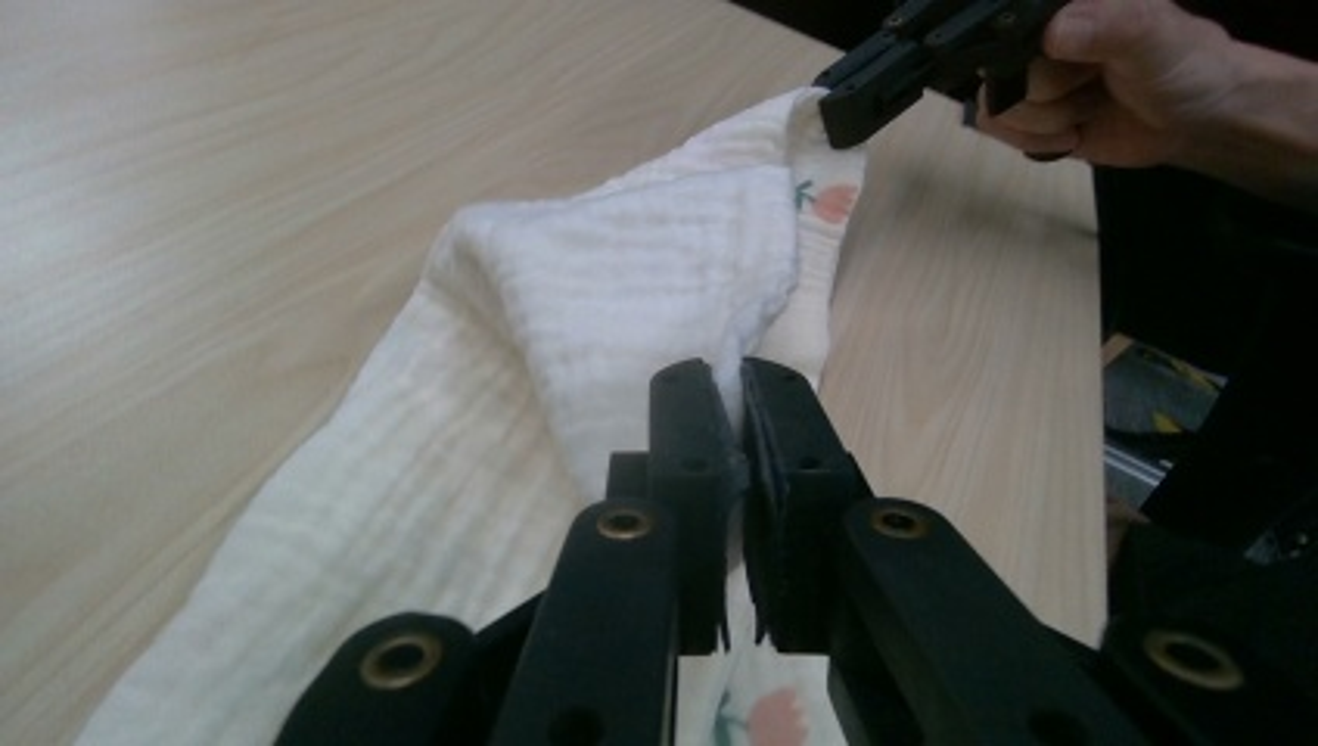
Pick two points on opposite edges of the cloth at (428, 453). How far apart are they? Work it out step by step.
Real span ≈ 26.6 cm
Edge pixels: (107, 697), (831, 149)
Span in pixels = √((831 - 107)² + (697 - 149)²) = 908 px
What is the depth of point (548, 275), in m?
0.165
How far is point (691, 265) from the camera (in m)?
0.164
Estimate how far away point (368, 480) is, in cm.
17.4
